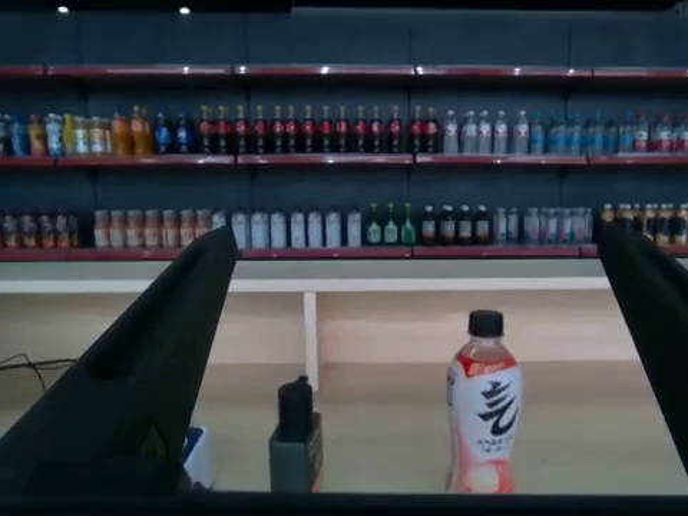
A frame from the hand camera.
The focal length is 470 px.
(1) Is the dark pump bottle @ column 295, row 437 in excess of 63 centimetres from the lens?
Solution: No
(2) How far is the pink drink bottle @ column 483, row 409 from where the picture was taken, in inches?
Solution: About 12.9 inches
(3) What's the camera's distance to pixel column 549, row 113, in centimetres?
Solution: About 195.2 centimetres
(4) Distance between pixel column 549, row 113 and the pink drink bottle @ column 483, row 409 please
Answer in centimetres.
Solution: About 194.1 centimetres
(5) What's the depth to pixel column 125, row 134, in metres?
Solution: About 1.991 metres
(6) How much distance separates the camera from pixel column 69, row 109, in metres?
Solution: About 2.098 metres
